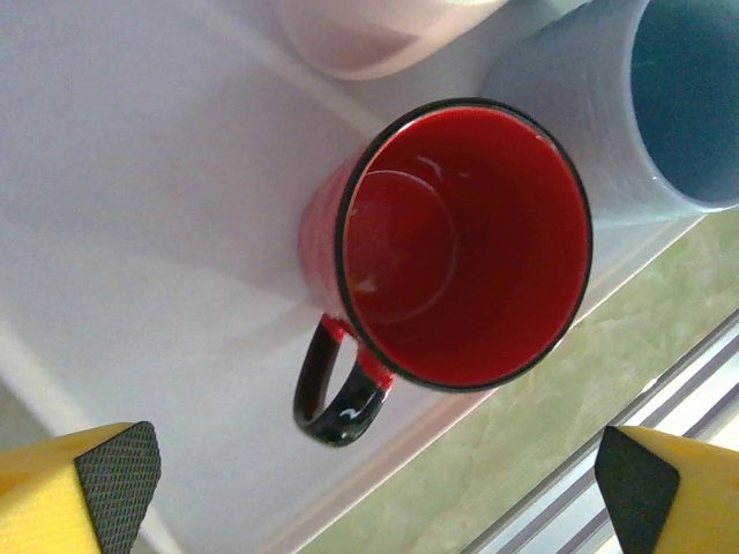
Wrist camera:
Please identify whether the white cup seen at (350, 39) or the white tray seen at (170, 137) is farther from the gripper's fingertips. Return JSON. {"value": "white tray"}
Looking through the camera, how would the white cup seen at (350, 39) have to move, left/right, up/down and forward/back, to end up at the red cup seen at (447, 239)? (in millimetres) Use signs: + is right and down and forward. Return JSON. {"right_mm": 43, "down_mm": 59, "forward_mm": 72}
